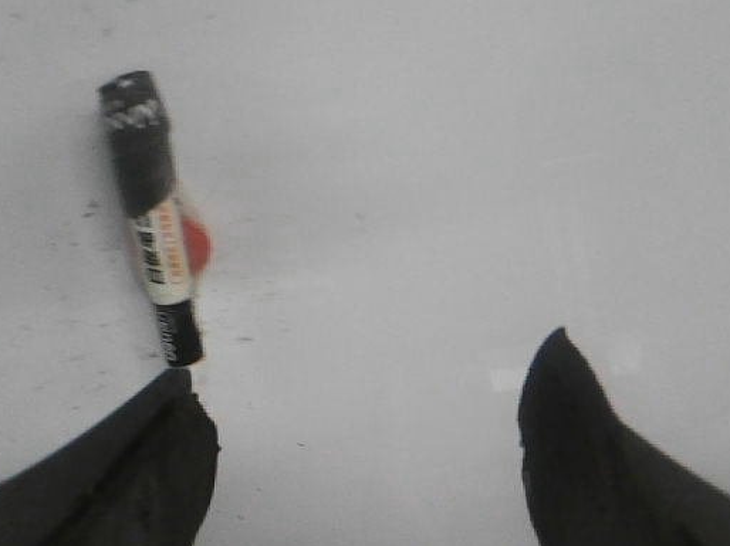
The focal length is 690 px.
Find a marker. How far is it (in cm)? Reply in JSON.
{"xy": [135, 118], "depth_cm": 22.6}
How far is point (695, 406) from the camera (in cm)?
33.9
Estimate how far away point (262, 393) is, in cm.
30.9
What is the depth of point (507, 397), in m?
0.325
